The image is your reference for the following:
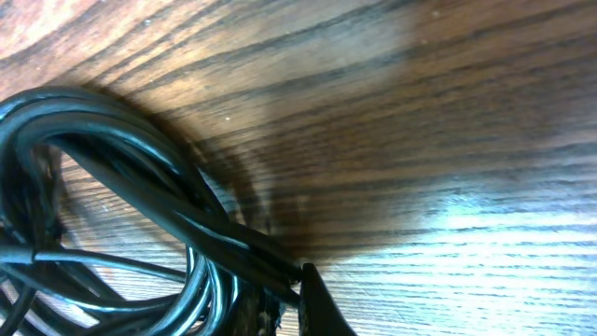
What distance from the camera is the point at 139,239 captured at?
0.131 meters

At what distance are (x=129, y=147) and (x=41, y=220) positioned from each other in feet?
0.235

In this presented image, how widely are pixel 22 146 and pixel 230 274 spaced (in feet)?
0.288

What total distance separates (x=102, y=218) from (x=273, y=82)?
109 mm

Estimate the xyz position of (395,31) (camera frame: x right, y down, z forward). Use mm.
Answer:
(19, -26, 58)

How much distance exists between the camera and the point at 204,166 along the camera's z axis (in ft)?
0.314

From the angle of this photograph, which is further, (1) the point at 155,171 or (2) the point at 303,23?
(1) the point at 155,171

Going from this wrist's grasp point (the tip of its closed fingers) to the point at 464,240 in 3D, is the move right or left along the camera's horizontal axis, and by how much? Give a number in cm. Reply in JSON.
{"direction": "right", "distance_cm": 4.3}

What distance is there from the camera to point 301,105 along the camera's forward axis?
73mm

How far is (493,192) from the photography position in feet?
0.224

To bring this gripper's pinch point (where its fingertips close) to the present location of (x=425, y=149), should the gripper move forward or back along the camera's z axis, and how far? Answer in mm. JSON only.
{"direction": "back", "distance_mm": 26}

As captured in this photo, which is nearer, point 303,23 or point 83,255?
point 303,23

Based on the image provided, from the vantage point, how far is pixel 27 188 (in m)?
0.116

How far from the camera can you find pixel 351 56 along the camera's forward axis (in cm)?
6.4

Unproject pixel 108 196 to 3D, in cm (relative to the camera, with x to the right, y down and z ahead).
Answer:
(-7.5, 1.2, 12.1)

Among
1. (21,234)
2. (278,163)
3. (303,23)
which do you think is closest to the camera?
(303,23)

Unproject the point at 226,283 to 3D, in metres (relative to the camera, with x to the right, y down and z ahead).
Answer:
(-0.021, 0.035, 0.091)

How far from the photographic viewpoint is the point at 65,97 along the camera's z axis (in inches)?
3.57

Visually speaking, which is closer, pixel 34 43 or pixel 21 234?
pixel 34 43

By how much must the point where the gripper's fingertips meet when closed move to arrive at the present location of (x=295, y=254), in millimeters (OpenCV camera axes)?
(0, -5, 7)

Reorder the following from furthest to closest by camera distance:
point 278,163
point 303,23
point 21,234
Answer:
point 21,234 > point 278,163 > point 303,23

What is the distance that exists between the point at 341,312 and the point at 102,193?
0.343 feet

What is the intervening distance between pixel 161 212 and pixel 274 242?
3.5 centimetres

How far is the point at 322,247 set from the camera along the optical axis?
0.096 metres

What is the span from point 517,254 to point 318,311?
0.052 metres

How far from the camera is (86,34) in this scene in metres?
0.085

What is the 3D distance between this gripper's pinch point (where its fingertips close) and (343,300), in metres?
0.024
